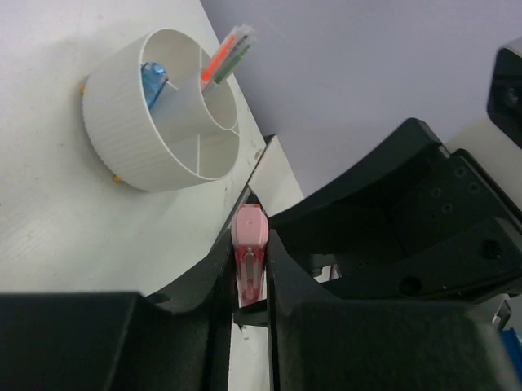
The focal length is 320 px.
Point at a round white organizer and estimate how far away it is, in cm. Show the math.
Position in the image: (180, 144)
Edge pixels: (118, 51), (205, 182)
Size in the image = sqrt((205 - 118)^2 + (182 - 51)^2) = 157 px
True size ≈ 13.3 cm
Depth = focal length * true size / size in the image = 320 * 13.3 / 157 = 27.1 cm
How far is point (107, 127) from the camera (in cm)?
26.8
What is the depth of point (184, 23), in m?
0.482
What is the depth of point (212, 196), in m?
0.465
